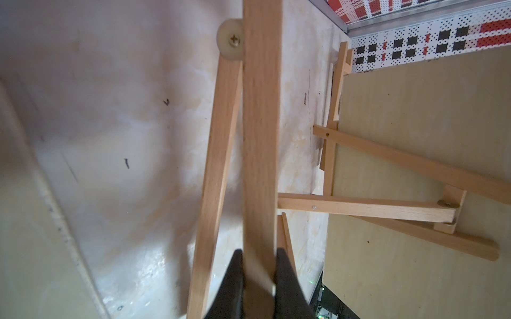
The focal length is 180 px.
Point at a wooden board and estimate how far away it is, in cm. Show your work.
Position in the image: (213, 193)
Opposite edges: (203, 186), (225, 189)
Size in the image = sqrt((225 - 203)^2 + (189 - 186)^2) = 22 px
Real size ≈ 1.4 cm
Distance from the camera = focal length * real size / size in the image = 180 * 1.4 / 22 = 11.5 cm
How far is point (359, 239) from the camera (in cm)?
35.0
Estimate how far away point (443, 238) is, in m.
0.235
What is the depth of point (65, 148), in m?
0.093
